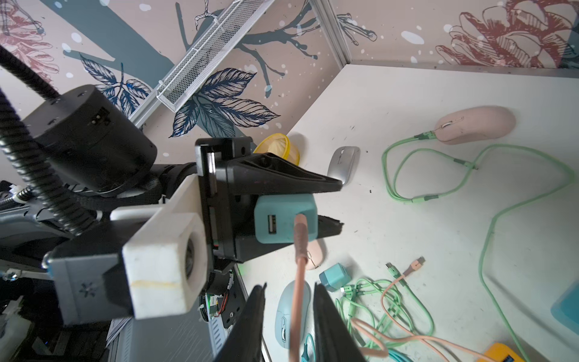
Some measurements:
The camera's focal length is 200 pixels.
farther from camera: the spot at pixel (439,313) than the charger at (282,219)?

Yep.

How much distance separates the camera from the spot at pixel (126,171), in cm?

Approx. 15.9 cm.

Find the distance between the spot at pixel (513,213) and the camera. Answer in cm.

Approx. 30.0 cm.

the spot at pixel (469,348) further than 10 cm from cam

Yep.

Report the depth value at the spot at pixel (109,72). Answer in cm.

Approx. 51.0 cm.

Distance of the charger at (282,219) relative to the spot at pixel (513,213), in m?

Approx. 0.377 m.

